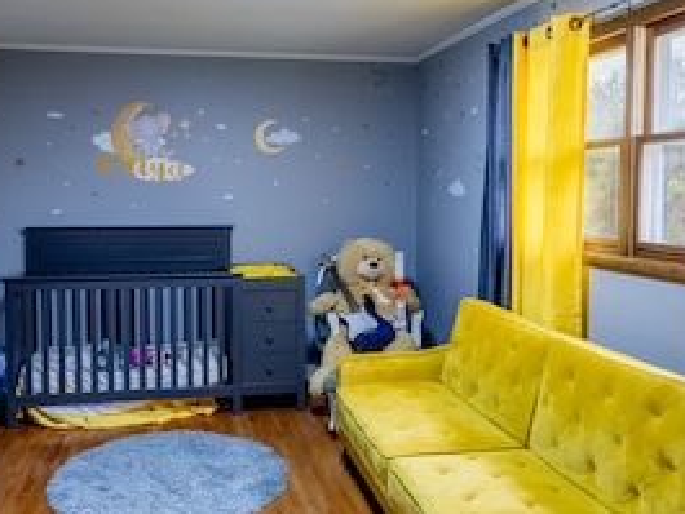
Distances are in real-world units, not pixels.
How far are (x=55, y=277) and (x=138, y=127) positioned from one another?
1.13 meters

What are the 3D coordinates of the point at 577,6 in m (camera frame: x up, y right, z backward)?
(1.07, 0.99, -2.93)

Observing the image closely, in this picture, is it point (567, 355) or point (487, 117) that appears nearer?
point (567, 355)

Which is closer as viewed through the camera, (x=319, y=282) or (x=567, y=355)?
(x=567, y=355)

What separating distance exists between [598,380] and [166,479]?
192cm

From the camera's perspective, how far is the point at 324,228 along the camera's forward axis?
4.69 meters

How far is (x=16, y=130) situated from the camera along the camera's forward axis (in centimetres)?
411

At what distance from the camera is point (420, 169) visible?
15.6 ft

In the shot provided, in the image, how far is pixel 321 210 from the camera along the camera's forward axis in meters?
4.68

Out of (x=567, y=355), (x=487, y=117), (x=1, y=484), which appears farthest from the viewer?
(x=487, y=117)

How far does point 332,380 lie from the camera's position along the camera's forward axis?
4.00 meters

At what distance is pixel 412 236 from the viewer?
4864mm

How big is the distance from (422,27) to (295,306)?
5.86 ft

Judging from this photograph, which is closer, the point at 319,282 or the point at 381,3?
the point at 381,3

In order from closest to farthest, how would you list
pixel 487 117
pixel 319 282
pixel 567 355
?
pixel 567 355 < pixel 487 117 < pixel 319 282

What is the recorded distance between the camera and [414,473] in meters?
2.37

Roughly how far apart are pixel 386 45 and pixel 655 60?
6.53 ft

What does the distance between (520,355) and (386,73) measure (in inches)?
102

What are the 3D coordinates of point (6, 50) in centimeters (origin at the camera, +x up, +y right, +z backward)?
(130, -213, -407)

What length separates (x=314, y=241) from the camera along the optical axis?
469 cm

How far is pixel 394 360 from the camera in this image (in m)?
3.40

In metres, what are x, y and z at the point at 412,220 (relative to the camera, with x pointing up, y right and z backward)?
(0.26, 0.48, -4.86)

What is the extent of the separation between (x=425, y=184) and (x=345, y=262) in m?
0.80
